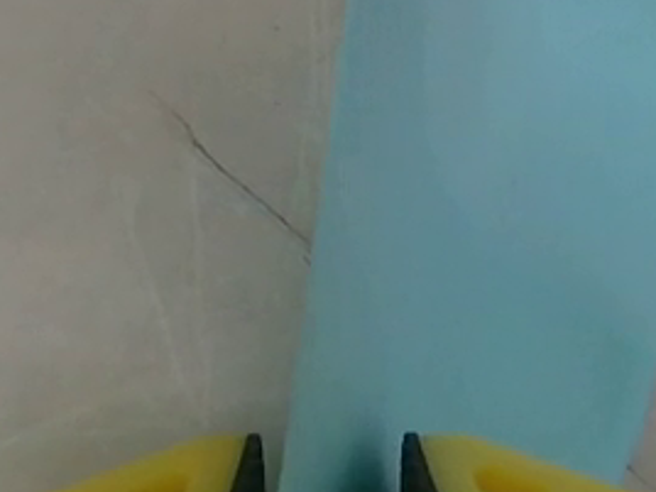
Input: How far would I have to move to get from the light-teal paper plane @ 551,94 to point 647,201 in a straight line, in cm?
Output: 1.9 cm
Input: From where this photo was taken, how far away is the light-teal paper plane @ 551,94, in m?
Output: 0.126 m
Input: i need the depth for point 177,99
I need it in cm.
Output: 11.5 cm
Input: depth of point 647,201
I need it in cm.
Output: 12.8 cm
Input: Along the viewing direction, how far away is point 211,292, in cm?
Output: 11.1 cm
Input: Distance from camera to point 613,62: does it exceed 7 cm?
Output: Yes
